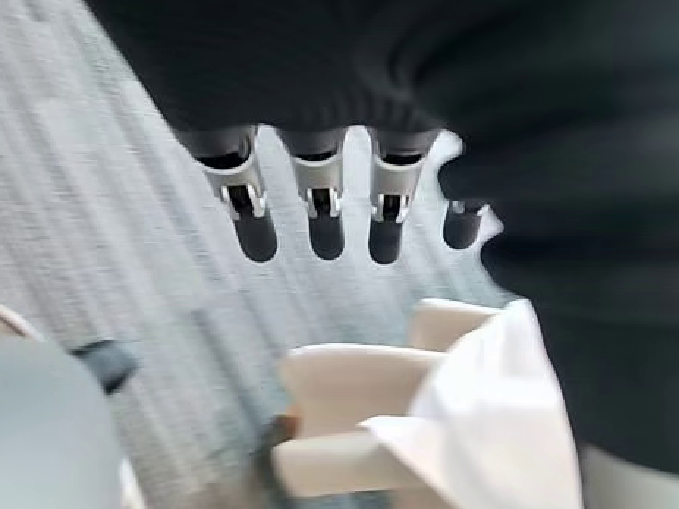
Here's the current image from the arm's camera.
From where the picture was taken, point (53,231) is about five hundred thirty-three millimetres away.
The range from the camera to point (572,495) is two hundred fifty-eight millimetres.
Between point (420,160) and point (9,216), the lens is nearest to point (420,160).
